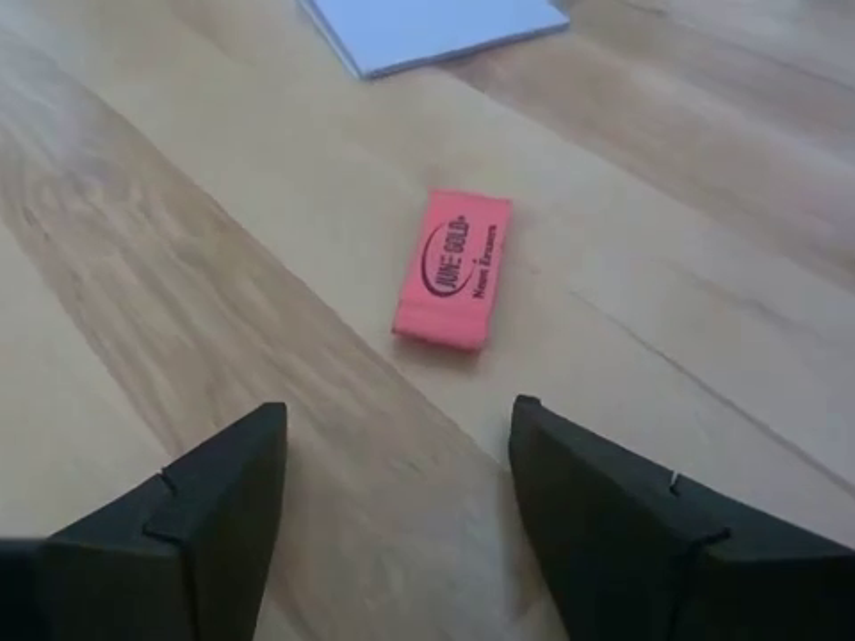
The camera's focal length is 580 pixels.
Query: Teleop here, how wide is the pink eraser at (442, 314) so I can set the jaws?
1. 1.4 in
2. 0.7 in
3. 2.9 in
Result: 2
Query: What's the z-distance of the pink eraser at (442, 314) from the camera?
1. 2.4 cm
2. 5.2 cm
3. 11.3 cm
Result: 3
